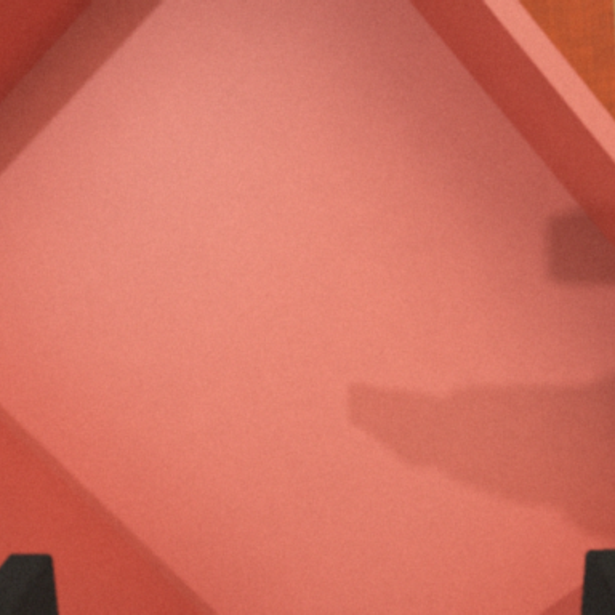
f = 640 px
You point straight at the bin at (303, 314) after moving 7 mm to the left and 14 mm up.
The up/down move of the end effector in its own frame that lines it up with the spot at (45, 271) is 29 mm up.
Along the gripper's pointing direction, the bin at (303, 314) lies ahead of the fingertips by 147 mm.
Aligning the TCP with the spot at (45, 271) requires a shift to the left.
